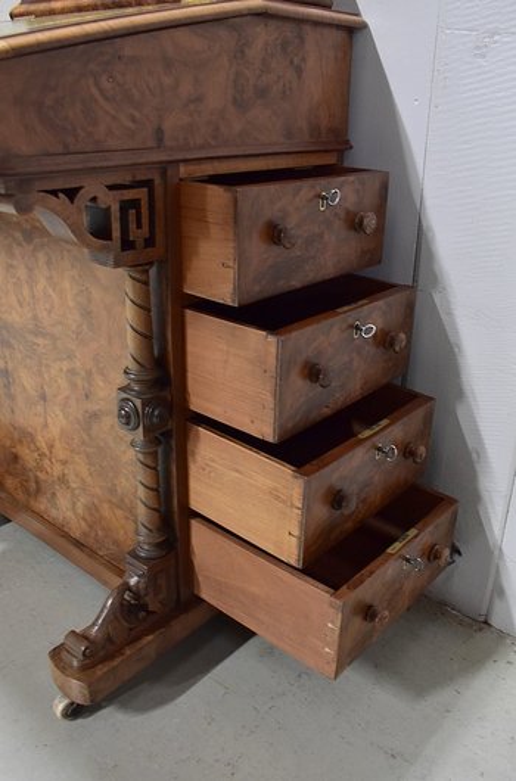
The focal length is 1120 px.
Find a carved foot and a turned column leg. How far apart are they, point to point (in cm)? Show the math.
Carved foot: at (126, 612), depth ≈ 123.6 cm
Turned column leg: at (151, 519), depth ≈ 123.1 cm
Offset across the image ≈ 10.7 cm
Depth offset = 123.6 - 123.1 = 0.5 cm
Straight-line distance = √(offset across the image² + depth offset²) = √(10.7² + 0.5²) = 10.7 cm
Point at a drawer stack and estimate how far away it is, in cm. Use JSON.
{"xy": [304, 414], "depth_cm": 113.2}
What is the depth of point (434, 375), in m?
1.315
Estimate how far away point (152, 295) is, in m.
1.152
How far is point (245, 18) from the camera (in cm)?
110.5
